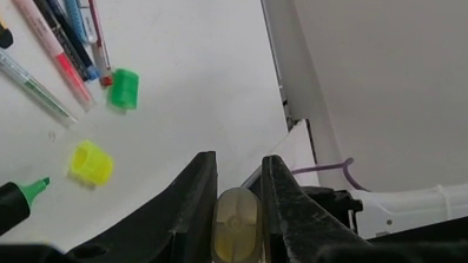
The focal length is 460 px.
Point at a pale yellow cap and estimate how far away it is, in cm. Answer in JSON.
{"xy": [92, 164], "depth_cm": 36.6}
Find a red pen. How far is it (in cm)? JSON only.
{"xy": [100, 48], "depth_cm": 39.1}
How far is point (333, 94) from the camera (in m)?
0.849
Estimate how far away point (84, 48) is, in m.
0.367
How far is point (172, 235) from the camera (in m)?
0.082
